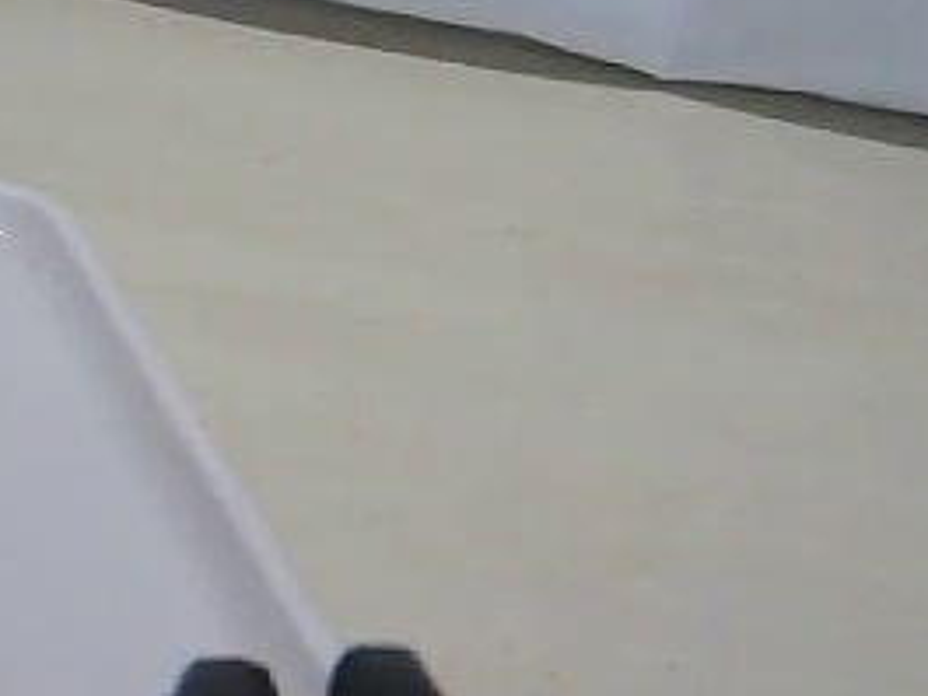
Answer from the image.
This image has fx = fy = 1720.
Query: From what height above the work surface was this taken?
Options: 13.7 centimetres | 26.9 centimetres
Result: 26.9 centimetres
